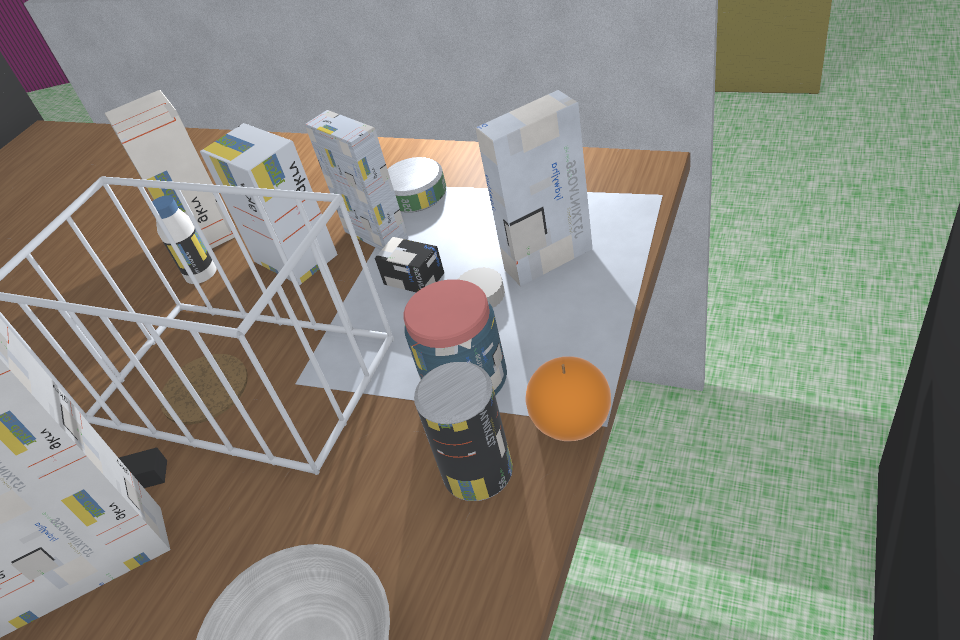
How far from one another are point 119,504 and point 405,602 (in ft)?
0.847

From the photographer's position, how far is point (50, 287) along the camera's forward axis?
2.633 ft

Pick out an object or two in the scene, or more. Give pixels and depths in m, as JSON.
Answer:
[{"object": "can", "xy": [464, 430], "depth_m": 0.634}, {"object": "box", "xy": [409, 264], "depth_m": 0.897}]

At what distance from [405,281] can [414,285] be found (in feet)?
0.040

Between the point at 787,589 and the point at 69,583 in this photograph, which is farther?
the point at 787,589

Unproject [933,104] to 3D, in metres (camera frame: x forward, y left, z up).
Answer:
(2.061, -1.189, 0.565)

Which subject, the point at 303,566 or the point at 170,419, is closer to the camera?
the point at 303,566

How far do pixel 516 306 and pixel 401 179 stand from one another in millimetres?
275

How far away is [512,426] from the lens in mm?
763

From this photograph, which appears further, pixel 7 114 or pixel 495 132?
pixel 7 114

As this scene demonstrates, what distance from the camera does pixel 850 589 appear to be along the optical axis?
3.993 feet

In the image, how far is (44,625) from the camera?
698 mm

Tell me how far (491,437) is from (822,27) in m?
1.866

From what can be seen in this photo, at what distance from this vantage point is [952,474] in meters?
0.804

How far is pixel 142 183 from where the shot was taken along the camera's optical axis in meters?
0.823

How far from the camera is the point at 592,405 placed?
69.3cm

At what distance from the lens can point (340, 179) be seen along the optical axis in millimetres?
950

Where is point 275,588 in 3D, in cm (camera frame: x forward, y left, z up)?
(66.0, 17.2, -22.5)
